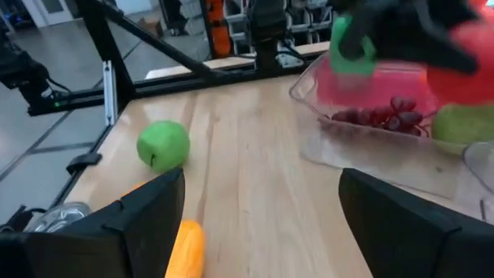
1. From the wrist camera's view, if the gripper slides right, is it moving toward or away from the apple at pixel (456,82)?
toward
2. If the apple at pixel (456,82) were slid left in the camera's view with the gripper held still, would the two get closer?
yes
